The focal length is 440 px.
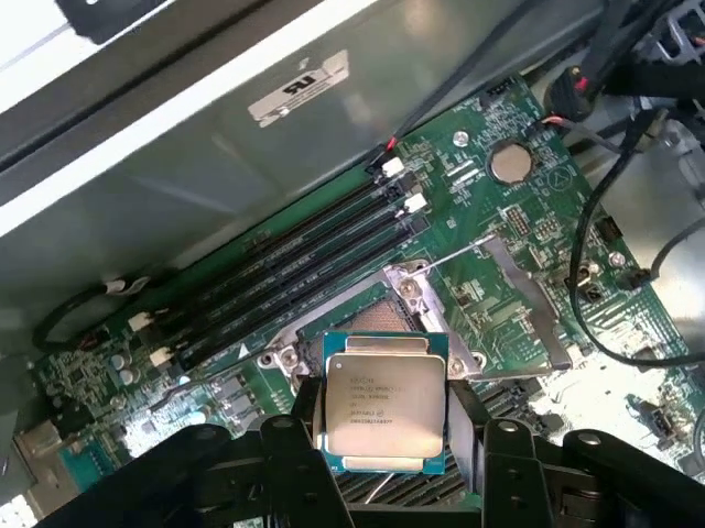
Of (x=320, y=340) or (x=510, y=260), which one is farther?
(x=320, y=340)

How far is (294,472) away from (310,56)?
0.095 m

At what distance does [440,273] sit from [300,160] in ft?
0.318

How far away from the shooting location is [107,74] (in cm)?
7.7

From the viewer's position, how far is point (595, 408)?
8.90 inches

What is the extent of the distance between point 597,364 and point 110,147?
0.238 metres

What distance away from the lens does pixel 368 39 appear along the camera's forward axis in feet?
0.381

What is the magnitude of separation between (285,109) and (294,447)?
0.306 feet

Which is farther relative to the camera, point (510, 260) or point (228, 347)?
point (228, 347)

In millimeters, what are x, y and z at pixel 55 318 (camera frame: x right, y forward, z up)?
(-127, 184, -21)

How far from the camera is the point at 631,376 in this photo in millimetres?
225

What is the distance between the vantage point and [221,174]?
5.80 inches

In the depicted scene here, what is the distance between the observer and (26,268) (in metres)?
0.136

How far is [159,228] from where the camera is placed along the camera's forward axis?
16.7 centimetres

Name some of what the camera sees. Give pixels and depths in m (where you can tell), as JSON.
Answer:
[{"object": "green motherboard", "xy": [496, 220], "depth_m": 0.228}, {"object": "open square metal-framed socket", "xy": [368, 323]}]

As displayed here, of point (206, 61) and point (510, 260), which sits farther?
point (510, 260)

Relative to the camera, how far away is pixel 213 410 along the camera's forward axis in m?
0.236

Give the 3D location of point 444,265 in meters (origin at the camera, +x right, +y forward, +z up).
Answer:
(0.049, 0.230, 0.002)
